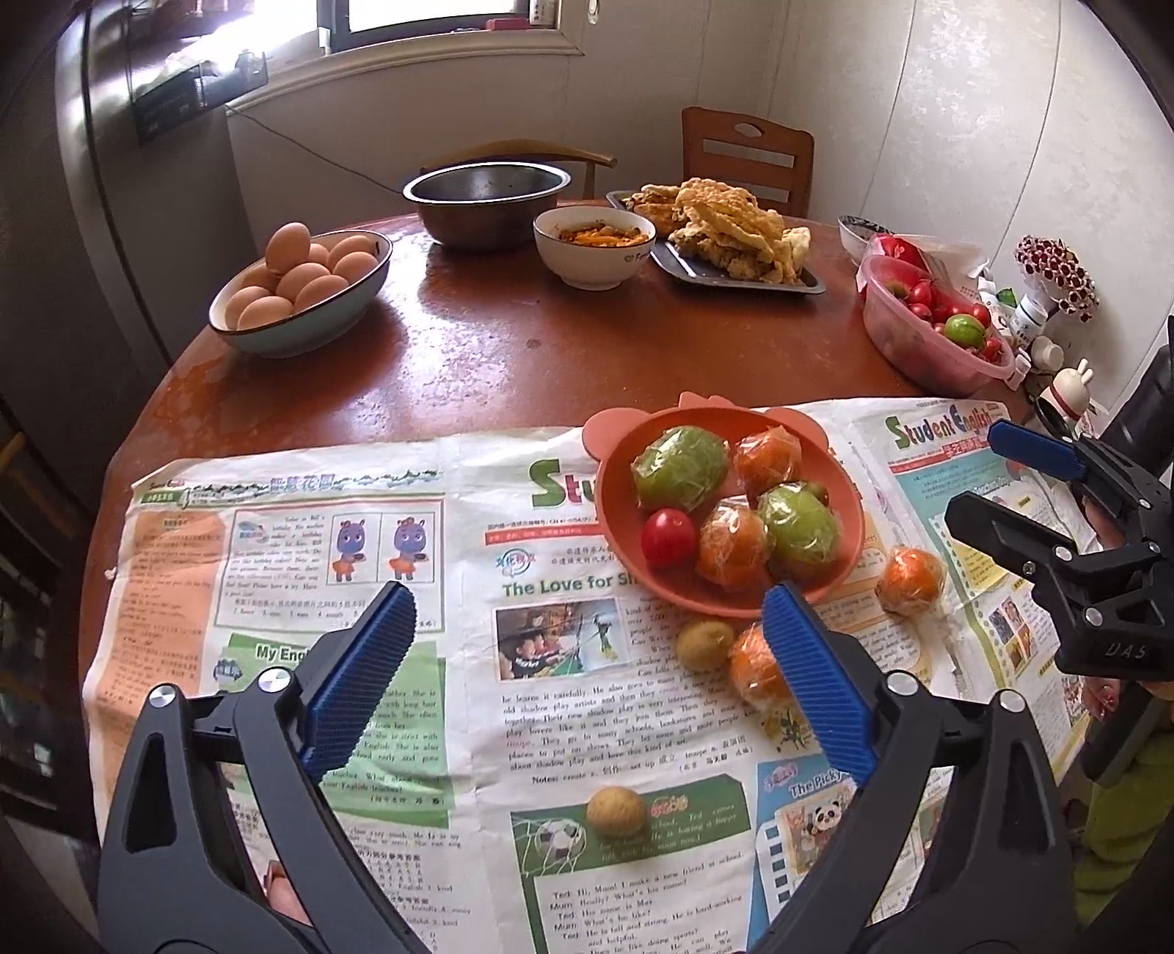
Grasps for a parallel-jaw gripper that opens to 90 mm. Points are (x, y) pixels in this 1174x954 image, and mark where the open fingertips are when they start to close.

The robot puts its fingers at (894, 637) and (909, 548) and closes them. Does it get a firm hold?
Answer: Yes

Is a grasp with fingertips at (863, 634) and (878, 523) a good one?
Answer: No

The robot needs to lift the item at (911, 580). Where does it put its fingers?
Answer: [[865, 570], [937, 608]]

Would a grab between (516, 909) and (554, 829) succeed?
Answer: No

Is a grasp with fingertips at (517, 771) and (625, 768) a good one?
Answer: No

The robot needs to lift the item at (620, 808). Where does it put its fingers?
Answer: [[586, 850], [642, 768]]

